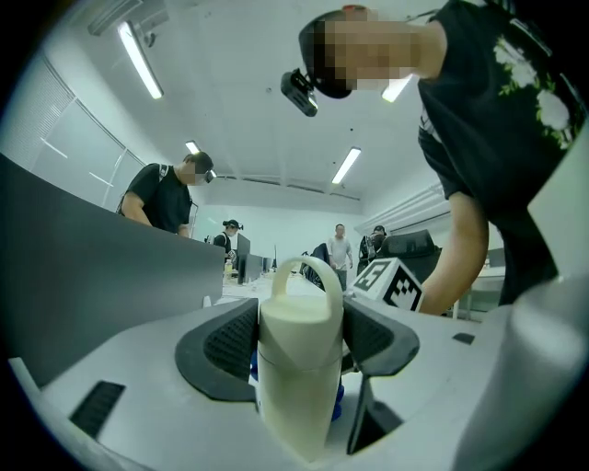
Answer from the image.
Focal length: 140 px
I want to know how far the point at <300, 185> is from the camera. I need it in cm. 412.6
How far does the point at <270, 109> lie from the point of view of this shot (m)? 1.906
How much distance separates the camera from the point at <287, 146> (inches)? 106.6
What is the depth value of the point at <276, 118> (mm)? 1996
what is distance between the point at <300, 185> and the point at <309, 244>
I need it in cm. 182.9
